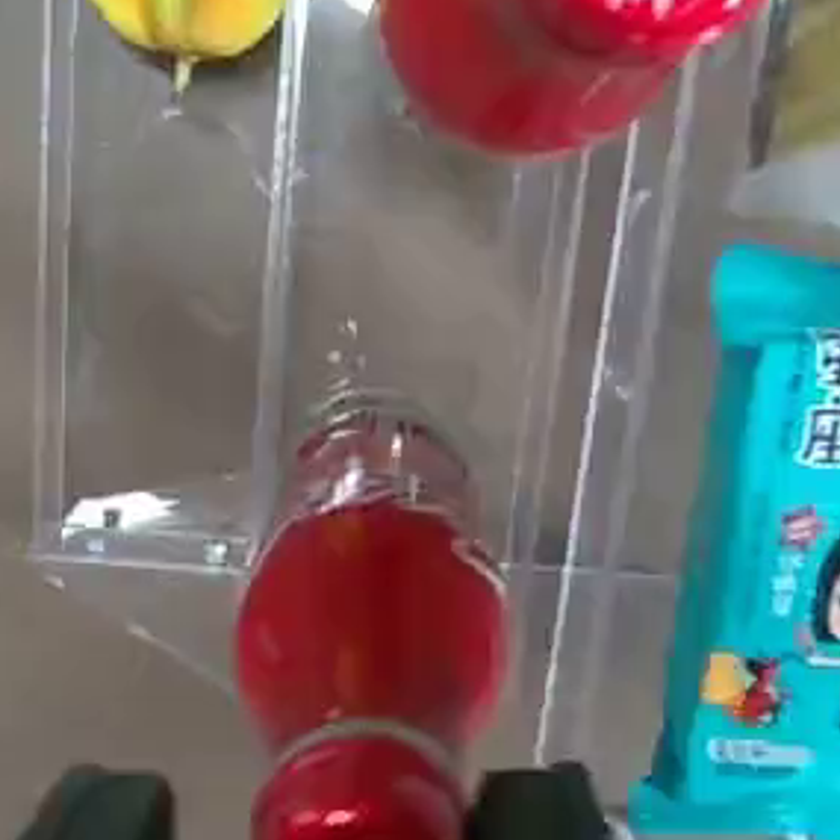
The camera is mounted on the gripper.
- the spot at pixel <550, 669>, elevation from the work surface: 0.00 meters
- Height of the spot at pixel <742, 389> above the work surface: 0.18 meters
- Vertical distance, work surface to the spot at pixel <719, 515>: 0.18 meters
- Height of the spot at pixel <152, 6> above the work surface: 0.05 meters
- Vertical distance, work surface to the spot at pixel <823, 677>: 0.19 meters
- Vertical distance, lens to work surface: 0.38 meters
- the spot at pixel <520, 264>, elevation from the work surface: 0.00 meters
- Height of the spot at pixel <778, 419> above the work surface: 0.19 meters
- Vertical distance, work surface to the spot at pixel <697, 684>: 0.18 meters
